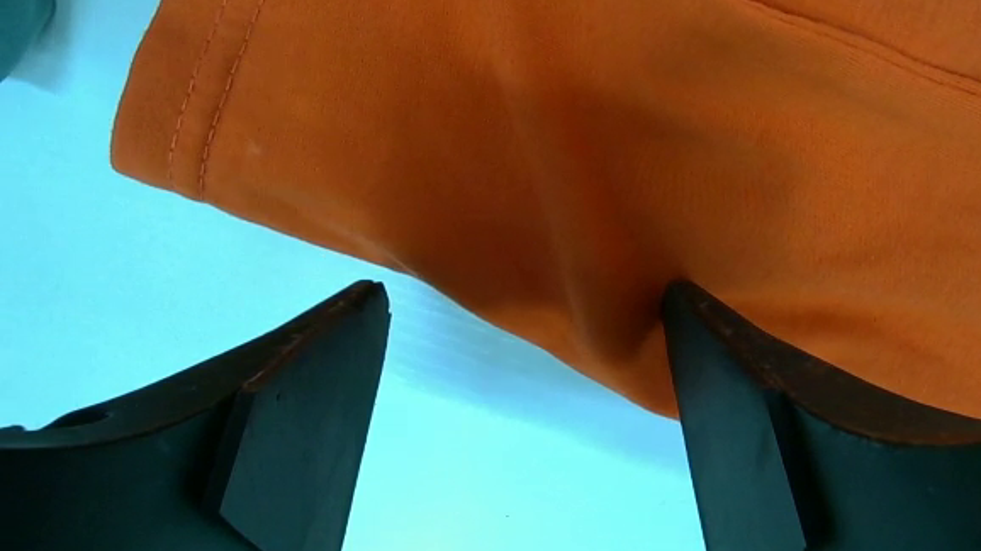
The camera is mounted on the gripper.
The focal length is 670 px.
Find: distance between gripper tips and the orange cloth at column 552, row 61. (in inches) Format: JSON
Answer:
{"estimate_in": 2.0}
